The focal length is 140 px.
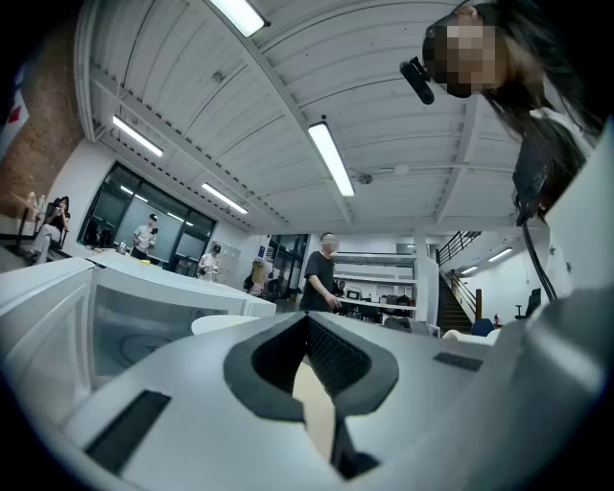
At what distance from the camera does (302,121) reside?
134.2 centimetres

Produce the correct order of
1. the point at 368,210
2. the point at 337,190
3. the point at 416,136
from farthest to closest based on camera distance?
the point at 368,210
the point at 337,190
the point at 416,136

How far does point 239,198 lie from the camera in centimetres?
308.1

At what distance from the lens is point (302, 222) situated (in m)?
3.891

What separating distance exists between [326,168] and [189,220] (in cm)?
371.7

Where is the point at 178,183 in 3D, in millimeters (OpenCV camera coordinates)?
(-3114, -1460, 2687)

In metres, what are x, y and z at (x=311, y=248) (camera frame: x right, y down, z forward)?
(0.122, 0.158, 4.320)

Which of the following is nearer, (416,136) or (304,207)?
(416,136)

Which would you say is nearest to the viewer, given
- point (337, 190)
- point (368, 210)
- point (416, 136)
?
point (416, 136)

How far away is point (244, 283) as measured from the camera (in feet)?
13.639

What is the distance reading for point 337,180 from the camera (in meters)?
1.864

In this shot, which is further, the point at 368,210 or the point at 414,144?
the point at 368,210

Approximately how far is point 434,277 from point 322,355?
4.519 meters

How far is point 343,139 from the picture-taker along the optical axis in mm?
1550

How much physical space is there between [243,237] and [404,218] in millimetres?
4347

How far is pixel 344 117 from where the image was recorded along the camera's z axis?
127.3cm

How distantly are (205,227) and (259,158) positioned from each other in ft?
9.052

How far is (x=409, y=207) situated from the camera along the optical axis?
2.436 metres

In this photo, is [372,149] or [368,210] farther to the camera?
[368,210]

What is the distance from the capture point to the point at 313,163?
201.8 cm

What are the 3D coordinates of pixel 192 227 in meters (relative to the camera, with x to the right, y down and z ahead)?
(-3.109, -0.430, 3.316)

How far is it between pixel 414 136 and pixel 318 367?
7.071 ft

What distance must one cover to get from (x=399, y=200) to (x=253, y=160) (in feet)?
8.700
